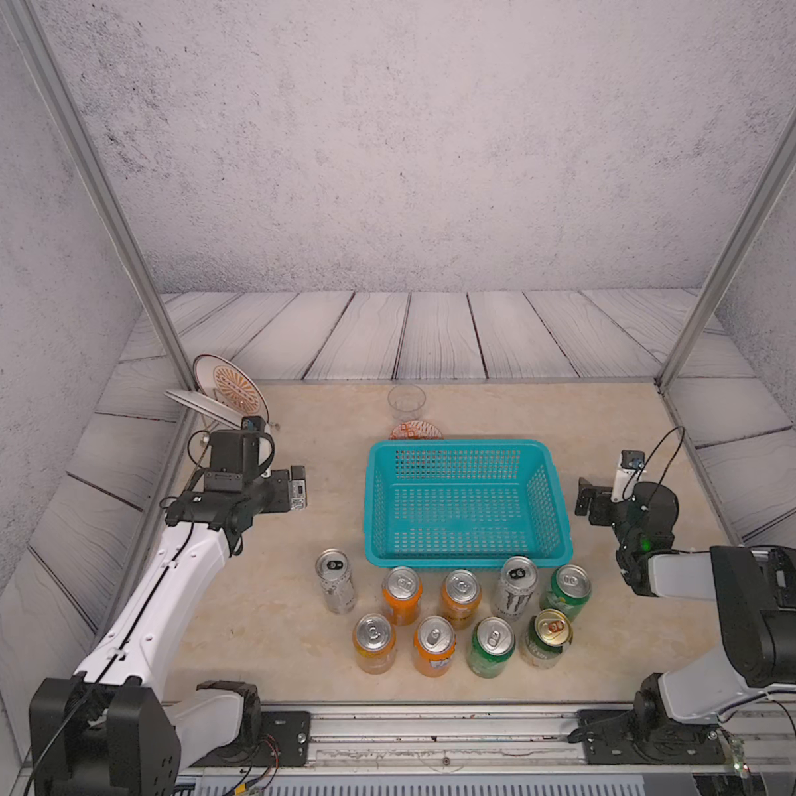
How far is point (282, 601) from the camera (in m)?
0.884
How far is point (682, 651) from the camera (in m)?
0.829
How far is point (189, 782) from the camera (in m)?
0.716
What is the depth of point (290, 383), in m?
1.265
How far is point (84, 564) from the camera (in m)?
0.857
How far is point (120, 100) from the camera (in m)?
0.805
